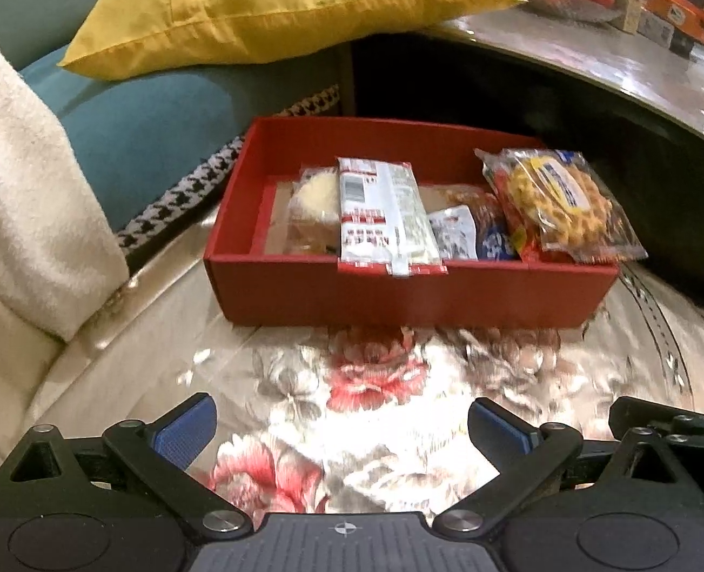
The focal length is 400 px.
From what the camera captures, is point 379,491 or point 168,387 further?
point 168,387

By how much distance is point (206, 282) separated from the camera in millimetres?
315

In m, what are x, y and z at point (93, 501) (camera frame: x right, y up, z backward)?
(-0.047, -0.038, -0.054)

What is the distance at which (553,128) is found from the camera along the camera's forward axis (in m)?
0.34

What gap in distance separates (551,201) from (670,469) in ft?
0.70

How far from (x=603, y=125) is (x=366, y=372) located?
304 millimetres

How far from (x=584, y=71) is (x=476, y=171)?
0.515 feet

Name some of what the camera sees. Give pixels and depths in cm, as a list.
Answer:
- low table [373,375]: 26.4 cm
- cushion [265,1]: 26.5 cm
- long packet [383,212]: 25.1 cm
- waffle pack [559,205]: 24.1 cm
- snack box [400,294]: 25.8 cm

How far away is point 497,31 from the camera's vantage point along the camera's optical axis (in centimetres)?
33.5

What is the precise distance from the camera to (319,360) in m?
0.27

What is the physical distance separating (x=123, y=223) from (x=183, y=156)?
73mm

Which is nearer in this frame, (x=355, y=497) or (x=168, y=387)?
(x=355, y=497)

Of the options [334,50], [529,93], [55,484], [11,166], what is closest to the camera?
[55,484]

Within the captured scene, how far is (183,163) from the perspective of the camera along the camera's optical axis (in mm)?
297

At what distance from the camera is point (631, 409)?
11.8cm

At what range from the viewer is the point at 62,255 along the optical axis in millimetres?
233

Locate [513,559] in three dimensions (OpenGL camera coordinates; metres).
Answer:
(0.025, -0.040, -0.046)

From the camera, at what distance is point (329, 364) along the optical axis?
0.27 meters
